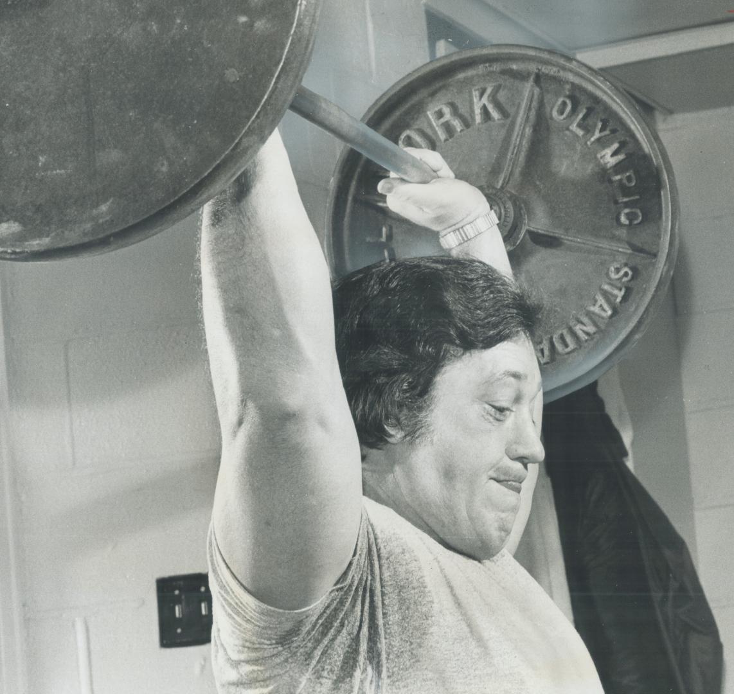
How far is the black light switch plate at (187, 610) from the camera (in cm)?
305.8
